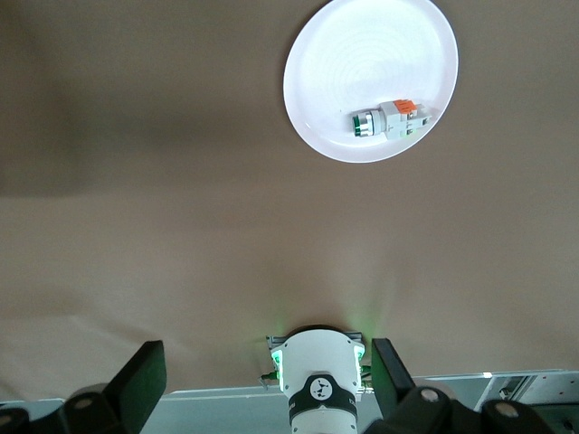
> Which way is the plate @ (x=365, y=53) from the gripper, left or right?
right
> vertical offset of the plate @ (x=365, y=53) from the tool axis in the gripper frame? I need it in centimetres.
20.8 cm up
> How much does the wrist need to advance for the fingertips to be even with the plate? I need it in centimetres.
22.7 cm
